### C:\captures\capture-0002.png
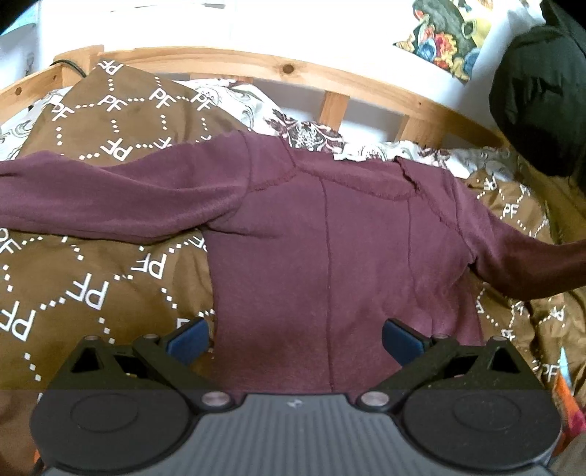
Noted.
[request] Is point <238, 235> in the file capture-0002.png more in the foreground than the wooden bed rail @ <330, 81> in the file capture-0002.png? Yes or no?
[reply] yes
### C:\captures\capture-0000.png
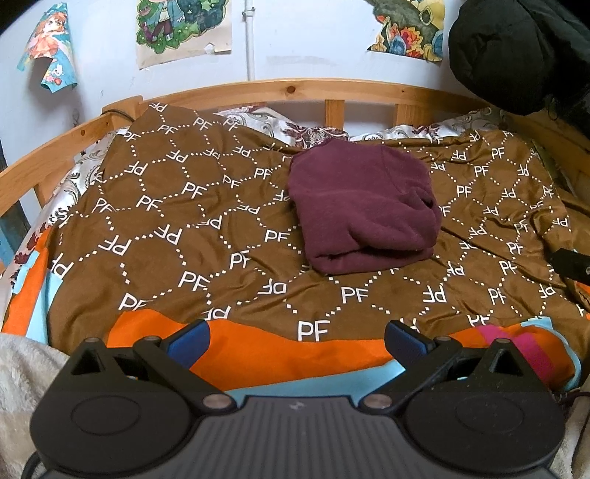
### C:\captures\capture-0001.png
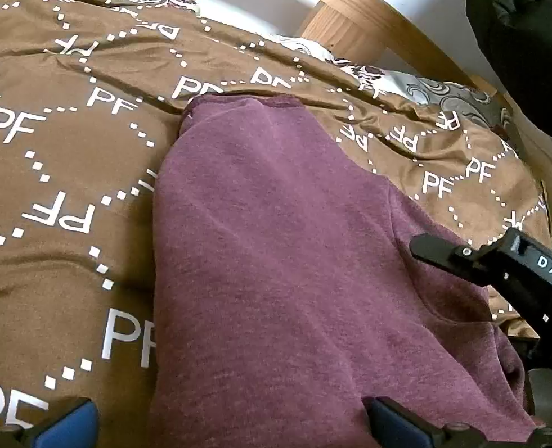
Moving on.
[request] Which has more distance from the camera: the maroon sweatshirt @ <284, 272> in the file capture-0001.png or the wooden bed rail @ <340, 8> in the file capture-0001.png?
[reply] the wooden bed rail
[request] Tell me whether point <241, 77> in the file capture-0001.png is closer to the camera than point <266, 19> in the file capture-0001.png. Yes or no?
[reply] yes
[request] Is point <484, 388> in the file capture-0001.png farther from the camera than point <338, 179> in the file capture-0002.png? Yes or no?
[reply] no
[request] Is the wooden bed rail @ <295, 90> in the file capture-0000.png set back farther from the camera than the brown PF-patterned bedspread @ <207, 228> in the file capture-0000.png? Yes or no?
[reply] yes
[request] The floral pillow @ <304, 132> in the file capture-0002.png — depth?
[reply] approximately 46.4 cm
